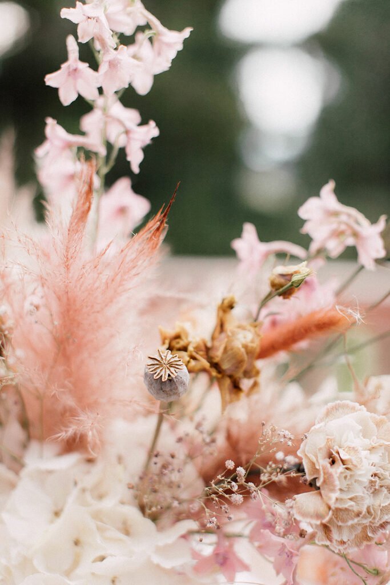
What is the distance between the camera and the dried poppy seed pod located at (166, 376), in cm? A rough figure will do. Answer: roughly 44 cm
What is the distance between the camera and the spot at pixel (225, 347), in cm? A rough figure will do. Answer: roughly 49 cm
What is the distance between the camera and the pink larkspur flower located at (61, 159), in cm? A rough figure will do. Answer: roughly 58 cm
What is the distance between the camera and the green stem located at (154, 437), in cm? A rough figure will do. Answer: roughly 52 cm
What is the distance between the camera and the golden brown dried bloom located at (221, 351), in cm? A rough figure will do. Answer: roughly 49 cm
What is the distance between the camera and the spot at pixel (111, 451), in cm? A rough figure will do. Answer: roughly 55 cm
